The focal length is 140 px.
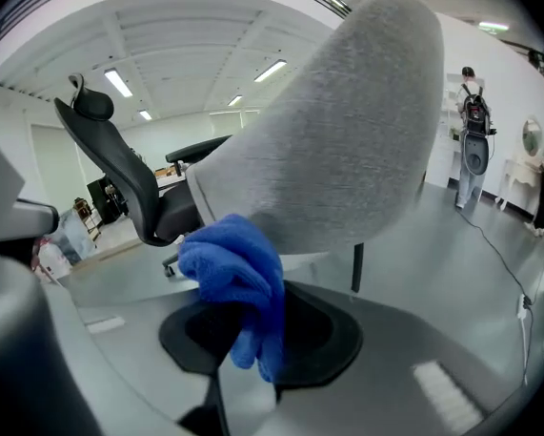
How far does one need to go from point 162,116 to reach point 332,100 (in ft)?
21.79

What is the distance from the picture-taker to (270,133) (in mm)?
96

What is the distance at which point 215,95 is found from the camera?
3.67 m

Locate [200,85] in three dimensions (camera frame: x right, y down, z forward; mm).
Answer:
(-1898, -3573, 2737)

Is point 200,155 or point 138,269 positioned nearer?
point 200,155

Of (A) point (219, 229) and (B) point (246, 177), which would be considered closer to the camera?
(A) point (219, 229)

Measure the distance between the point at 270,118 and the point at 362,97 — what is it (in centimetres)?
6.6

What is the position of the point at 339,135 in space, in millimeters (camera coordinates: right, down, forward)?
(46, -55, 84)

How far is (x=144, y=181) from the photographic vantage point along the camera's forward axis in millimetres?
479

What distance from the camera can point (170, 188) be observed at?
99.2 cm

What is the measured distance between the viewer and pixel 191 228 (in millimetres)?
489

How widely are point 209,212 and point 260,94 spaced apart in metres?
6.22

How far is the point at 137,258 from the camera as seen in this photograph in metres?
0.91

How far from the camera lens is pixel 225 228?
8.6 centimetres

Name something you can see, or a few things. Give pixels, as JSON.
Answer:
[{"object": "cloth", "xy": [237, 276]}]

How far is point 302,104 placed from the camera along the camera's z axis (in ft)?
0.26

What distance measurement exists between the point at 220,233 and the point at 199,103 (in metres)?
6.06
